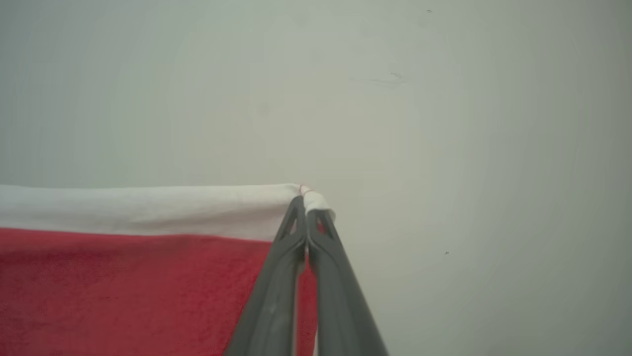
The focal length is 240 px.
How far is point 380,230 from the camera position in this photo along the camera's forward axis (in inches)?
18.21

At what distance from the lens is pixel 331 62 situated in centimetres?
37.9

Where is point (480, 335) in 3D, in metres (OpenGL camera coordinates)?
(0.328, -0.279, -0.470)

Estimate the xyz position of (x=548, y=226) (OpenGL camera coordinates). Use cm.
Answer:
(42.1, -5.3, -42.2)

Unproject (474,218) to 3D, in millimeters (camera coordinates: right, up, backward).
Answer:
(291, -40, -440)

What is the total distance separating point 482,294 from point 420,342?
0.155 m

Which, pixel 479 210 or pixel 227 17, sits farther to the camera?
pixel 479 210

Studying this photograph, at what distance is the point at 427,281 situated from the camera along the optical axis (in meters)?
0.469

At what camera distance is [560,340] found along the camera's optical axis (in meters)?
0.450

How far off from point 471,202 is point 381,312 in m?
0.275

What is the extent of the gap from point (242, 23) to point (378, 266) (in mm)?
489

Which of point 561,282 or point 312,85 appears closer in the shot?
point 312,85

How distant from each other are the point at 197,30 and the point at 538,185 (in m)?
0.626

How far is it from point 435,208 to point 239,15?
0.470m

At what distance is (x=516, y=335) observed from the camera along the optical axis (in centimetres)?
46.1

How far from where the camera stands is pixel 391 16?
35.7cm

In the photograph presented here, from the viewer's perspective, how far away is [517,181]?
0.410 meters

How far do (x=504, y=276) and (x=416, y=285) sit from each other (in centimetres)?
16.3

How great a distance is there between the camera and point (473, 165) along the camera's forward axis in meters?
0.412

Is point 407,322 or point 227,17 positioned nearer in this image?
point 227,17

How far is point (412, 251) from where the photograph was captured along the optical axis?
1.523 feet
